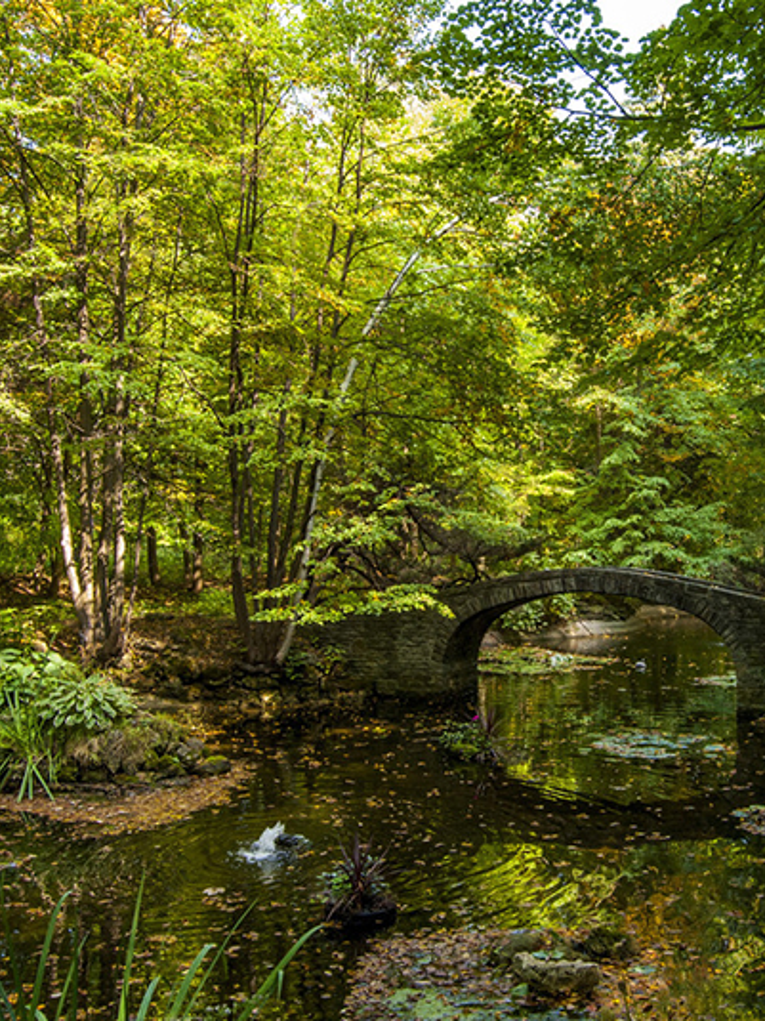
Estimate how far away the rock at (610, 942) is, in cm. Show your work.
Opposite edges: (577, 946), (636, 950)
Real size ≈ 34.4 cm
Size in pixels = √((636 - 577)² + (950 - 946)²) = 59 px
Focal length ≈ 770 px
Depth = focal length × real size / size in pixels = 770 × 34.4 / 59 = 448.9 cm
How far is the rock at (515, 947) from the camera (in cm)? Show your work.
Opposite edges: (492, 958), (544, 935)
Real size ≈ 32.4 cm
Size in pixels = √((544 - 492)² + (958 - 935)²) = 57 px
Depth = focal length × real size / size in pixels = 770 × 32.4 / 57 = 437.7 cm
